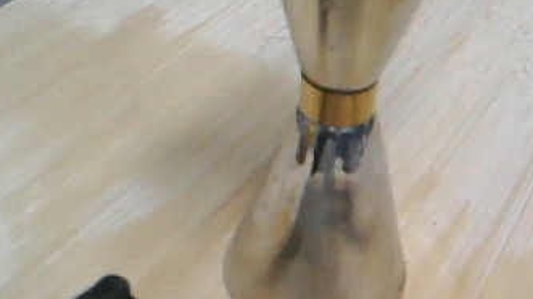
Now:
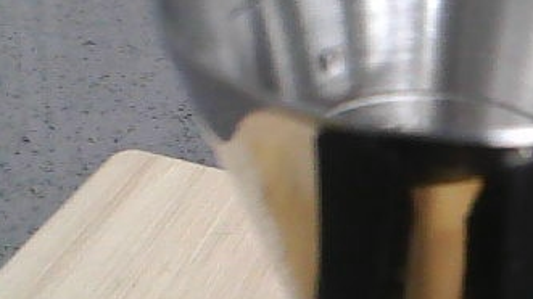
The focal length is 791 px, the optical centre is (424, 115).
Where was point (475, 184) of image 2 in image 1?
moved
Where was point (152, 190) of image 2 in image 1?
out of view
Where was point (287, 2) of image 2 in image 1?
out of view
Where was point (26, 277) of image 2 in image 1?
out of view
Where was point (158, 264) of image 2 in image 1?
out of view
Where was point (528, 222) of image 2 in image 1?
on the gripper
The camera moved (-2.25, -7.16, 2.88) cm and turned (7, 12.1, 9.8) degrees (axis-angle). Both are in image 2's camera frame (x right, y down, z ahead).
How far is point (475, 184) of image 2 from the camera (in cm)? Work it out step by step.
Match in image 1: it moved, so can't triangulate
Depth by eye ≈ 5.8 cm
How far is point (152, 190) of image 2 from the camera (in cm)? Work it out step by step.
Match in image 1: out of view, so can't triangulate
Depth by eye ≈ 29.9 cm
